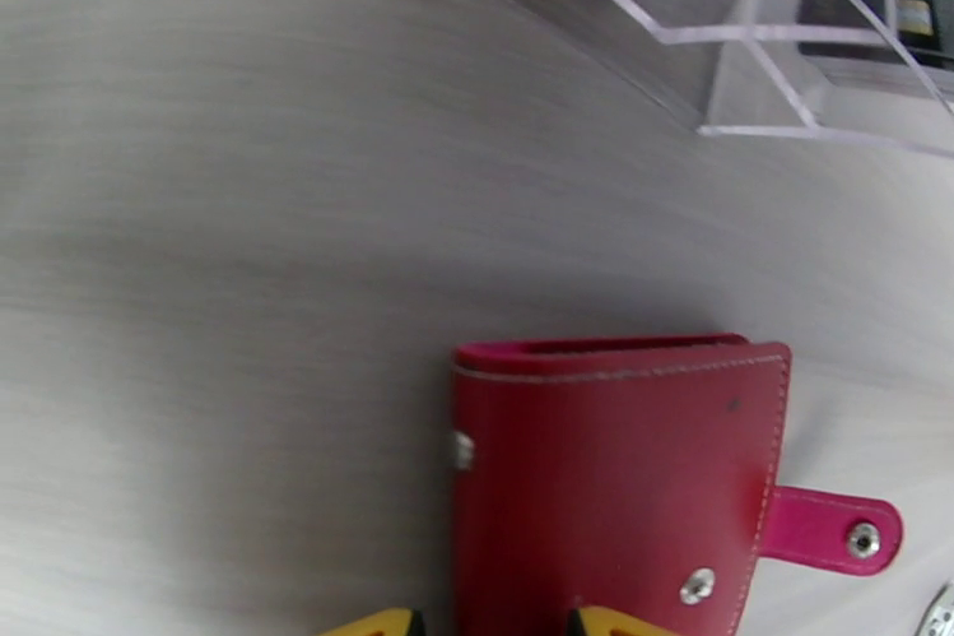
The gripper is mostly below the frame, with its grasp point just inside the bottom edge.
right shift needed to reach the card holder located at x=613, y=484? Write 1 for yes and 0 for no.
1
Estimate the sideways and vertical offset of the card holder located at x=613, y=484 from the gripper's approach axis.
Move the gripper 1.6 centimetres right and 2.7 centimetres up.
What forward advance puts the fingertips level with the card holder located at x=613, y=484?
Looks like 1.2 centimetres.
